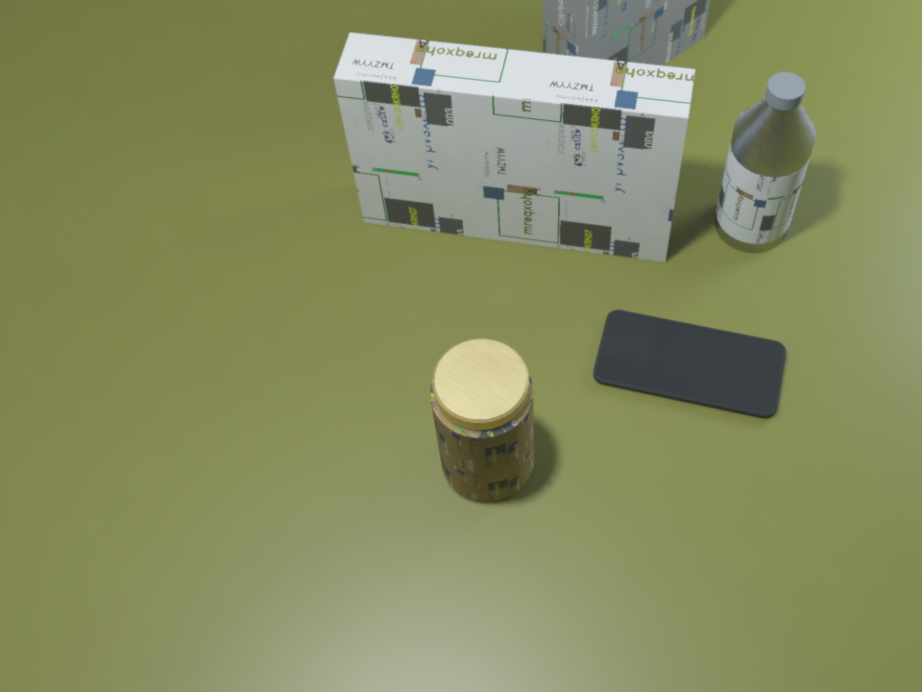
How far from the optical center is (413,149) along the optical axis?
1019 millimetres

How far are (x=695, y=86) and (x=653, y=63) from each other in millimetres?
50

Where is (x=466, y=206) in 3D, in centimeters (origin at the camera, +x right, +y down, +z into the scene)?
(0.5, -12.9, 107.4)

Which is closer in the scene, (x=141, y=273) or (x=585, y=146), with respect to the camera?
(x=585, y=146)

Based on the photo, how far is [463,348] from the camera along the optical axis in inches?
34.72

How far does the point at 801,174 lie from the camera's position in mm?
1002

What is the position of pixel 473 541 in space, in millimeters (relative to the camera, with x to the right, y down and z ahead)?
(10, 161, 953)

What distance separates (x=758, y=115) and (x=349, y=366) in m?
0.42

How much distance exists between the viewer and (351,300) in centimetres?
108.4

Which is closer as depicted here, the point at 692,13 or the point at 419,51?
the point at 419,51

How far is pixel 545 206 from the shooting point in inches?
41.31

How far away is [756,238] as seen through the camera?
1.06 meters

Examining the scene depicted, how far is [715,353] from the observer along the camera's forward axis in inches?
40.24

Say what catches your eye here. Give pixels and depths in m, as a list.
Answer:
- jar (483, 419): 0.850 m
- phone (691, 363): 1.018 m

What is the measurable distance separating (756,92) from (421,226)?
1.238ft

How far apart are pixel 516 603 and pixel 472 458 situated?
125 mm

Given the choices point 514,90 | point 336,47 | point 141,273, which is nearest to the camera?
point 514,90

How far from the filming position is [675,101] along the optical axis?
3.038 feet
